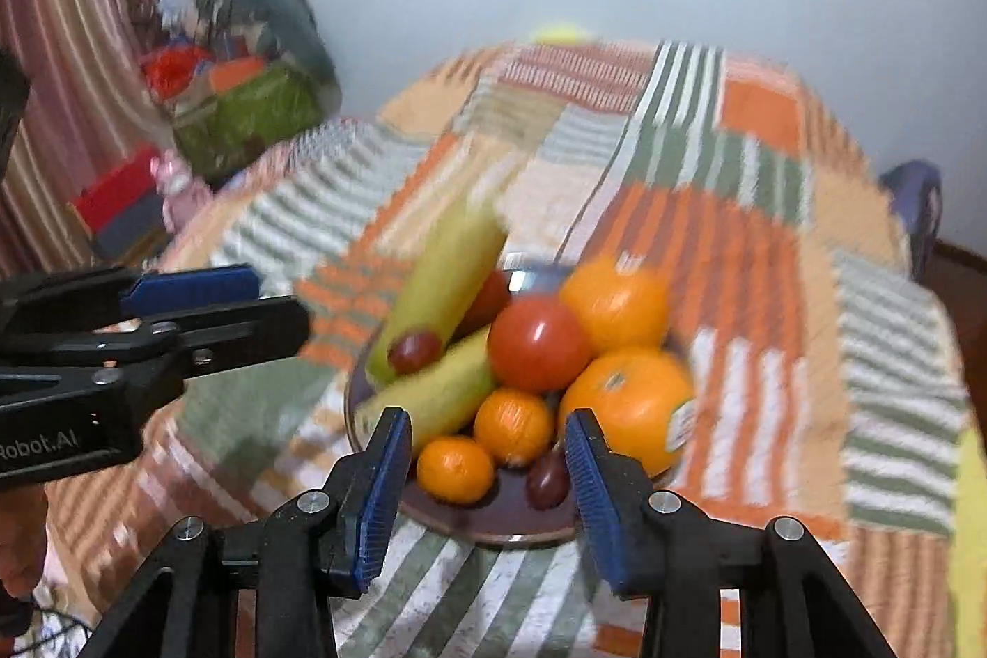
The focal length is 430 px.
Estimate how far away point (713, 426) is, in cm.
20.1
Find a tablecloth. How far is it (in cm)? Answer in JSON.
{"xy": [740, 244], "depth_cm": 28.8}
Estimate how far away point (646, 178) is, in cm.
38.5
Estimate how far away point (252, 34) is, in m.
1.13
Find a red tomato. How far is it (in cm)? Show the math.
Position in the image: (538, 342)
Endpoints: (518, 297), (554, 391)
Size in pixels = √((554 − 518)² + (391 − 297)²) = 101 px
True size ≈ 4.6 cm
Depth = focal length × true size ÷ size in pixels = 430 × 4.6 ÷ 101 = 19.6 cm
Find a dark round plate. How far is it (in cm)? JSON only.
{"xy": [497, 523], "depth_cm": 17.1}
